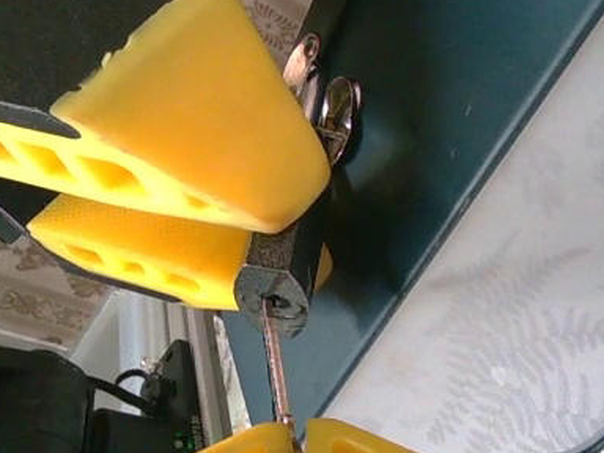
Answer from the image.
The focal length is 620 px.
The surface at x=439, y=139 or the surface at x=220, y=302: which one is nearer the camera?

surface at x=439, y=139

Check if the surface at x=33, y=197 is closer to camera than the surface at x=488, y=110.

no

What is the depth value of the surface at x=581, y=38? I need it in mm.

86

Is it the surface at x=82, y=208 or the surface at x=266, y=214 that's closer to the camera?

surface at x=266, y=214

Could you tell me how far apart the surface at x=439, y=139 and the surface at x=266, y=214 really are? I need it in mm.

35

